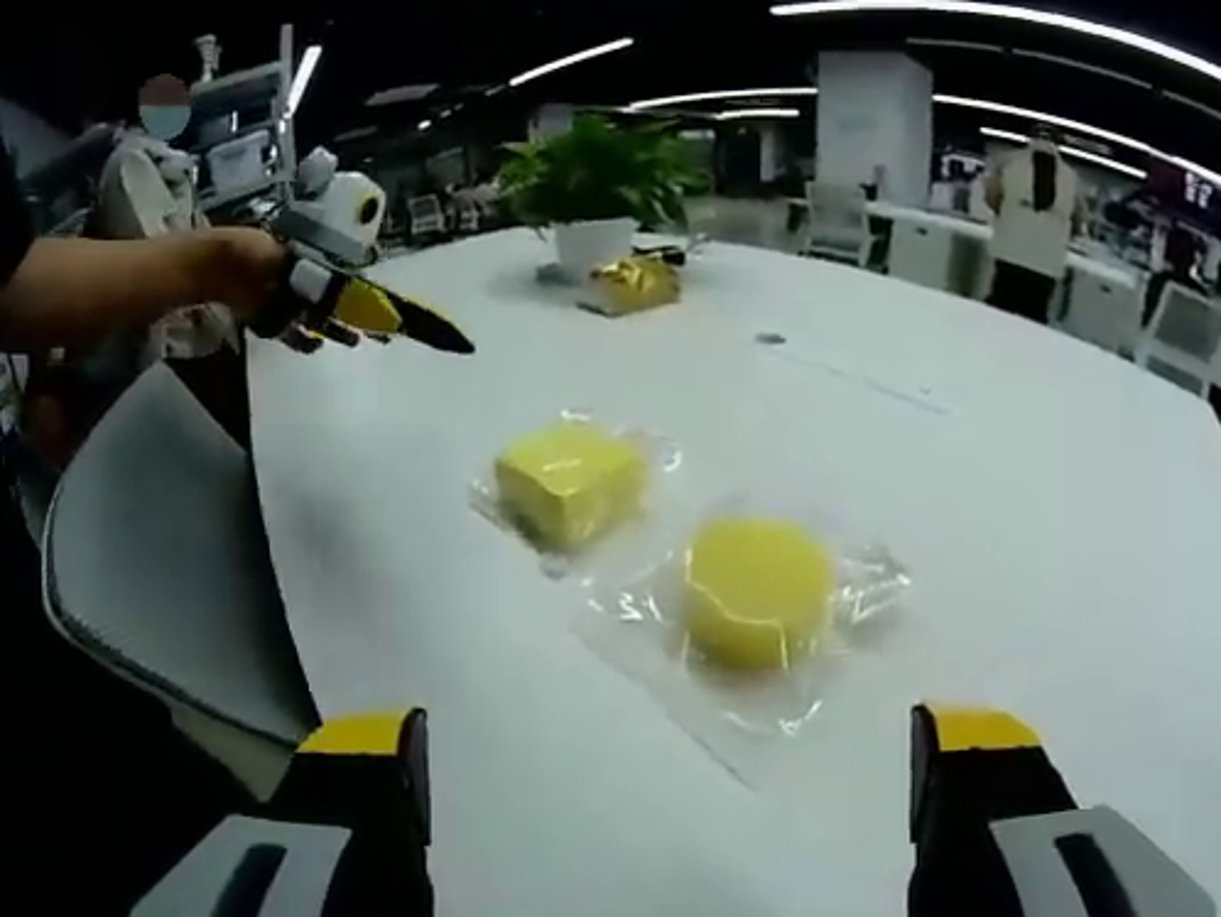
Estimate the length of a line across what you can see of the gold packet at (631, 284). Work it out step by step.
Physical size ~ 15.7 cm
Edges: (578, 298), (676, 273)
Size in pixels = sqrt((676 - 578)**2 + (298 - 273)**2) = 101 px
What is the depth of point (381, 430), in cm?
48.4
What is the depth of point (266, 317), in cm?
28.4
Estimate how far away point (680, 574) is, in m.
0.309
